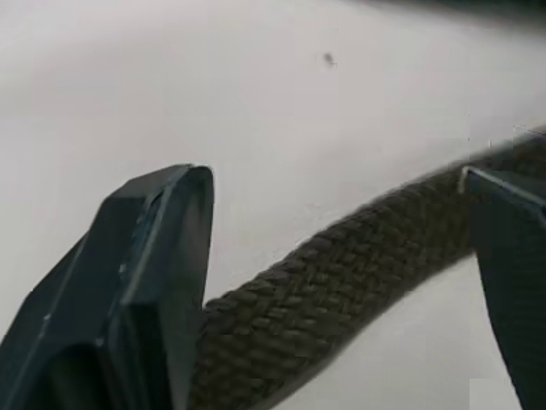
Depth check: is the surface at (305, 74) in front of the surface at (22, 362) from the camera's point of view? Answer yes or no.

No

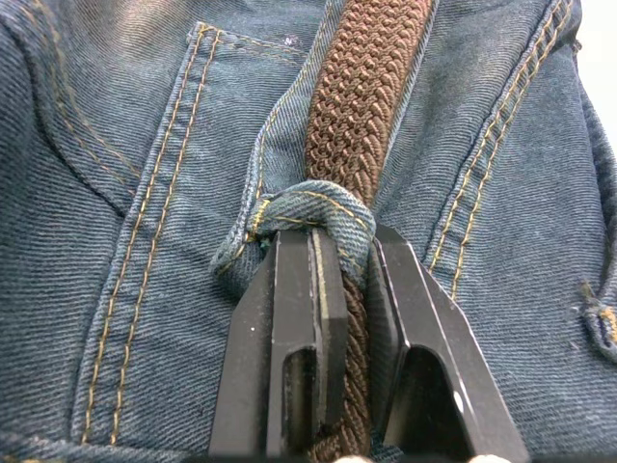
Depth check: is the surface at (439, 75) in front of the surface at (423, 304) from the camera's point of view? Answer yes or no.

No

